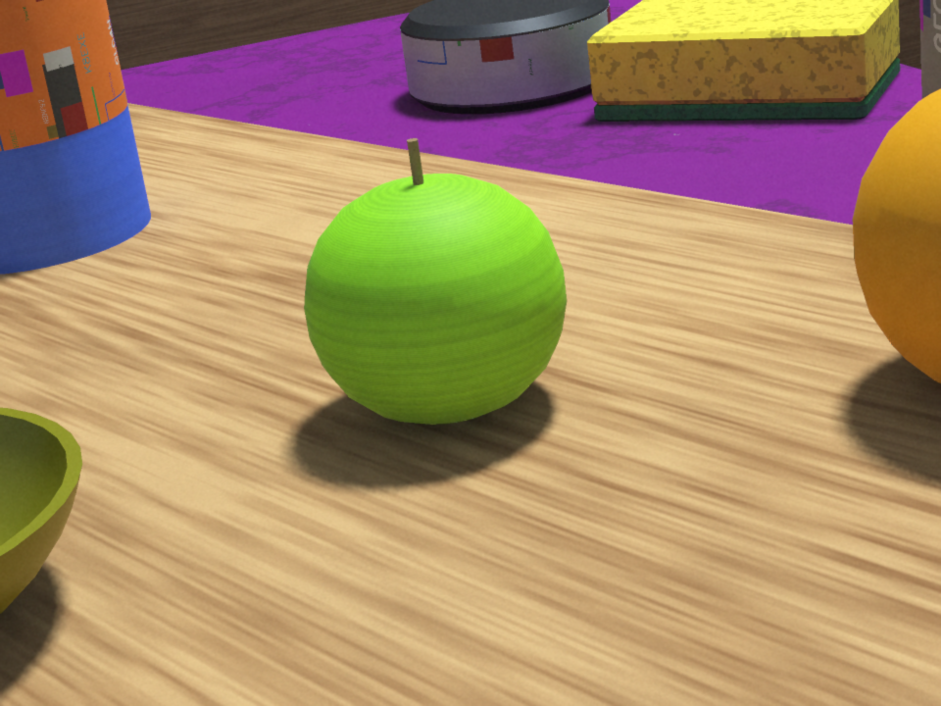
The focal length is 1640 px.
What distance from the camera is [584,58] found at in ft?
2.097

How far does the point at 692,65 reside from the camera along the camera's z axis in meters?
0.586

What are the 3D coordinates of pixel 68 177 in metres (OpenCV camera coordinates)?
(-0.129, -0.056, 0.526)

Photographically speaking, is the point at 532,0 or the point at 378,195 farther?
the point at 532,0

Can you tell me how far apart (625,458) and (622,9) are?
480 millimetres

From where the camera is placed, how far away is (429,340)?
0.351 metres

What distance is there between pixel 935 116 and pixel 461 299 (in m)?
0.105

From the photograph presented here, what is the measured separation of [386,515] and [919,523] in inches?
4.24

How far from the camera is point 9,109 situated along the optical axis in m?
0.511

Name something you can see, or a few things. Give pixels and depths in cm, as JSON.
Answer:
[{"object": "sponge", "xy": [744, 60], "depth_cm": 57.7}]

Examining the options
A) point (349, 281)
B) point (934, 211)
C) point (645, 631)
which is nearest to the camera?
point (645, 631)

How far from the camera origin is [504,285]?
0.354 metres

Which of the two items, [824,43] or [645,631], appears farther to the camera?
[824,43]

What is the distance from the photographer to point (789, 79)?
1.882 ft

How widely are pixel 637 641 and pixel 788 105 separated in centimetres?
33.1

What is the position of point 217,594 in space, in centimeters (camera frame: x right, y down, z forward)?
(-5.0, 4.7, 32.3)

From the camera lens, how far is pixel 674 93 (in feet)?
1.945

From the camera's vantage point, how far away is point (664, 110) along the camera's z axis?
1.959 feet
